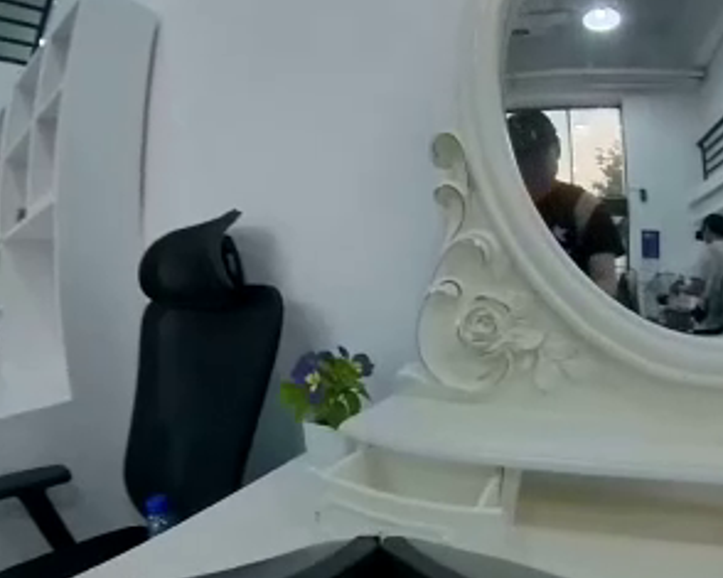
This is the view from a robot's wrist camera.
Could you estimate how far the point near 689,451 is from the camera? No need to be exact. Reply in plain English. 246 mm or so.
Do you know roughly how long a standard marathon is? A standard marathon is about 42.2 kilometres long.
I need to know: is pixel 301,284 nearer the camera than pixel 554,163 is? no
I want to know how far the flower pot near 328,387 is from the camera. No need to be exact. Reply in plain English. Looks like 434 mm.
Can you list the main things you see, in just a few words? Office chair, potted flowers, mirror, white dressing table, wall shelves
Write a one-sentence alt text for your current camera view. A white room with an ornate dressing table and mirror, a small potted plant and a black office chair.
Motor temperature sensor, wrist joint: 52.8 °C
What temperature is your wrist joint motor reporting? 52.8 °C
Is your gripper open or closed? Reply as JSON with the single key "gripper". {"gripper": "closed"}
